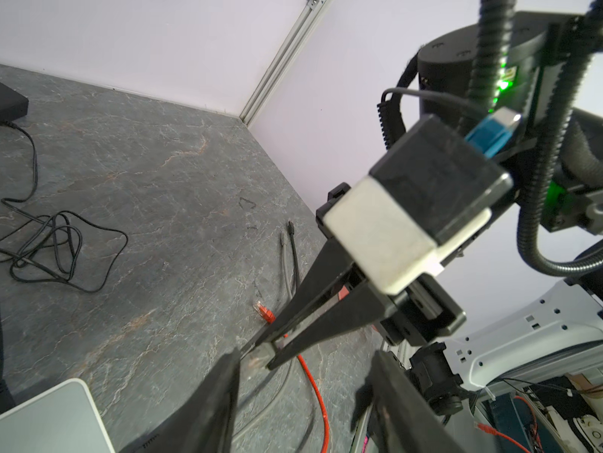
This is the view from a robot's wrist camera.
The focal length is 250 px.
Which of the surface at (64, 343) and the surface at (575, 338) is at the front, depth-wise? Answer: The surface at (64, 343)
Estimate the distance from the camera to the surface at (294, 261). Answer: 21.3 inches
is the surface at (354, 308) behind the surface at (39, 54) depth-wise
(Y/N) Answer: N
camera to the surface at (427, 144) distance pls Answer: 2.9 inches
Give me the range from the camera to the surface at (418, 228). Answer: 2.8 inches
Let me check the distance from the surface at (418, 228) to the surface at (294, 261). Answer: 18.8 inches
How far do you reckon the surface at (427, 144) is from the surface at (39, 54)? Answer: 23.6 inches
